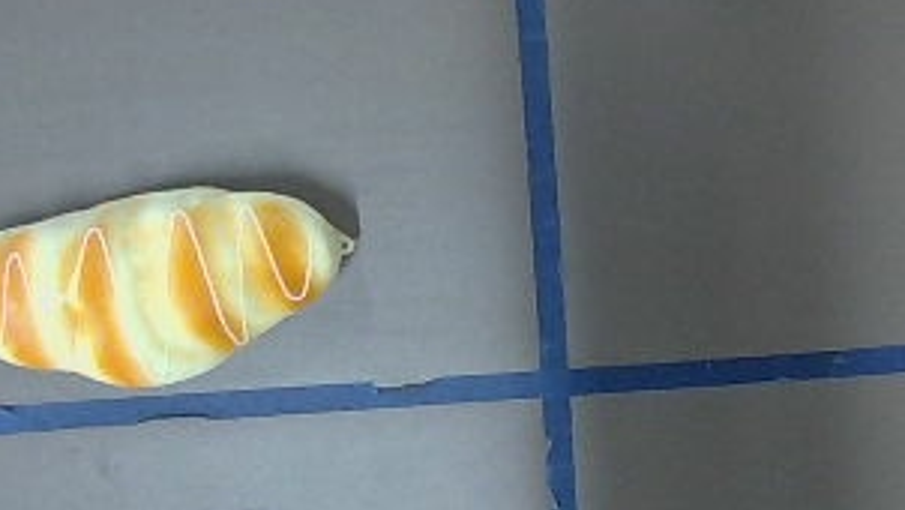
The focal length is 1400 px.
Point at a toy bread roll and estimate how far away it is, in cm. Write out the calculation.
Pixel: (139, 289)
Edges: (121, 198), (167, 381)
Size in the image = sqrt((167 - 121)^2 + (381 - 198)^2) = 189 px
Actual size: about 6.1 cm
Depth = focal length * actual size / size in the image = 1400 * 6.1 / 189 = 45.2 cm
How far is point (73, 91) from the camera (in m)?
0.47
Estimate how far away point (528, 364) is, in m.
0.49
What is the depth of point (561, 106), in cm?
47.7
